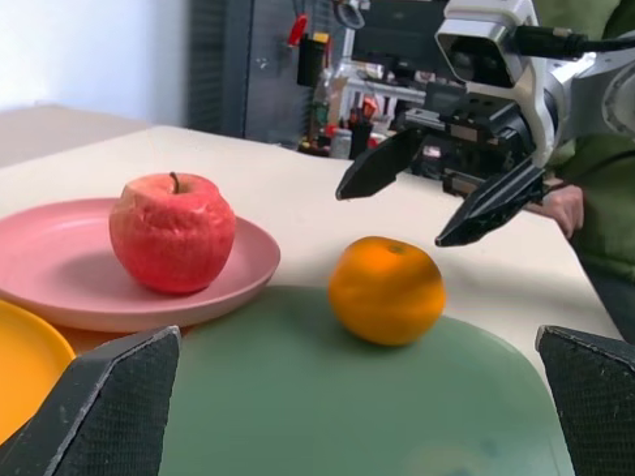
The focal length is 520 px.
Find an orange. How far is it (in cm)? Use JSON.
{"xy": [386, 296], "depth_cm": 29.6}
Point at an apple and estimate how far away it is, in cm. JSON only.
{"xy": [172, 219], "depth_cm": 30.0}
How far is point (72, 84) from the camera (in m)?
0.89
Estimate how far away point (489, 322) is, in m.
0.36
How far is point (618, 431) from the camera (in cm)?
7.5
